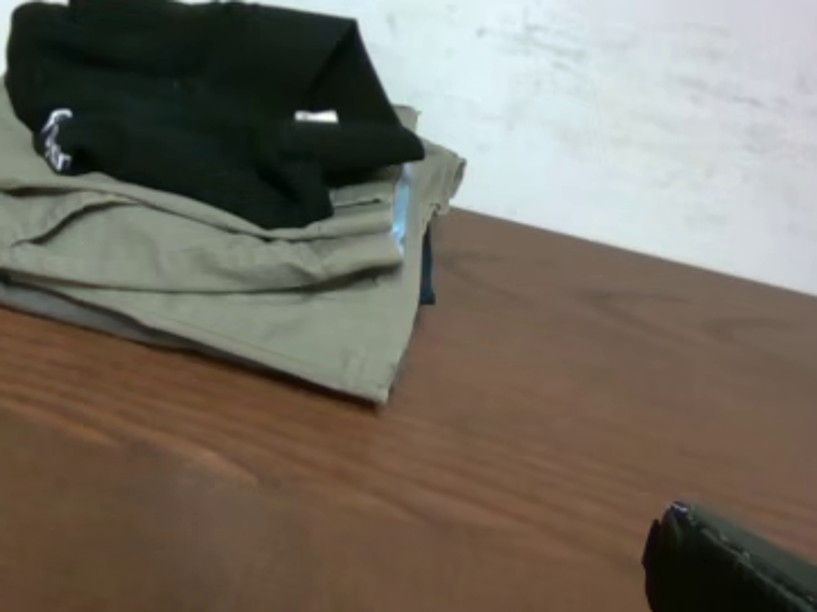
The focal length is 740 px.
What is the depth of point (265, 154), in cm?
38.8
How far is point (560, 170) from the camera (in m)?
0.578
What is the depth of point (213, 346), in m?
0.362
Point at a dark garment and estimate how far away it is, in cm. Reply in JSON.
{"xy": [177, 82], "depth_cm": 45.7}
